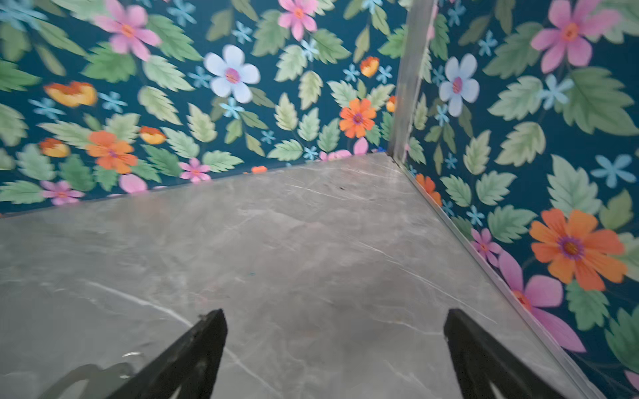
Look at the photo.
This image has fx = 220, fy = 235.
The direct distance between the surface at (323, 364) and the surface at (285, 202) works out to 0.252 m.
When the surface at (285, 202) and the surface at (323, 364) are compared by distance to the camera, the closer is the surface at (323, 364).
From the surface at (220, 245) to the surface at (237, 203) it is 0.092 m.
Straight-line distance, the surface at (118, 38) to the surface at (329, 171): 0.395 m.
